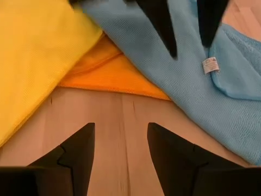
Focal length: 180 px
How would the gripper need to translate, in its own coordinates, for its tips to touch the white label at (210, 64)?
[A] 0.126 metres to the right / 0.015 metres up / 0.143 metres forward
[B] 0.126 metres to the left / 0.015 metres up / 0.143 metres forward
A
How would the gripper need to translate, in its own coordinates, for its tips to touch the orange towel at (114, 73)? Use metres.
0.004 metres to the left / 0.004 metres up / 0.134 metres forward
